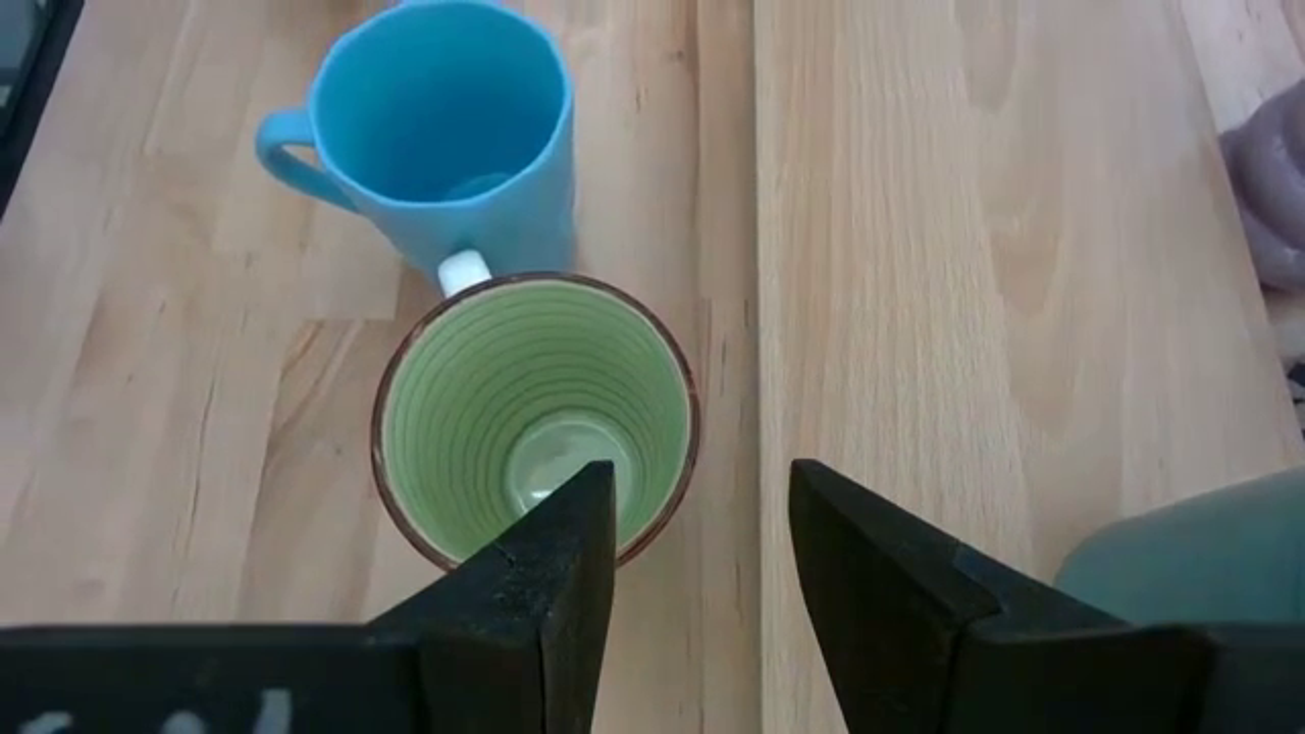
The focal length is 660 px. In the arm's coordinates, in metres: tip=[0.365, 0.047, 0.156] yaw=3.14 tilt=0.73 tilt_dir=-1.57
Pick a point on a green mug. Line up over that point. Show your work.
Green mug: pixel (535, 416)
Going straight down, the gripper lands at: (677, 568)
Gap right in the image ≈ -0.056 m
Gap up in the image ≈ 0.054 m
Image right, in the arm's axes = (cos(yaw), sin(yaw)) = (cos(3.14), sin(3.14)) = (-1.000, 0.002)
Image up, in the arm's axes = (-sin(yaw), cos(yaw)) = (-0.002, -1.000)
Move = gap right × image right + gap up × image up = -0.056 × (-1.000, 0.002) + 0.054 × (-0.002, -1.000) = (0.056, -0.054) m
Target = tip + move = (0.365, 0.047) + (0.056, -0.054) = (0.421, -0.007) m
Length of the move = √(0.056² + (-0.054)²) = 0.078 m
Lined up before moving (within 0.02 m)? 0.078 ≥ 0.02, so no
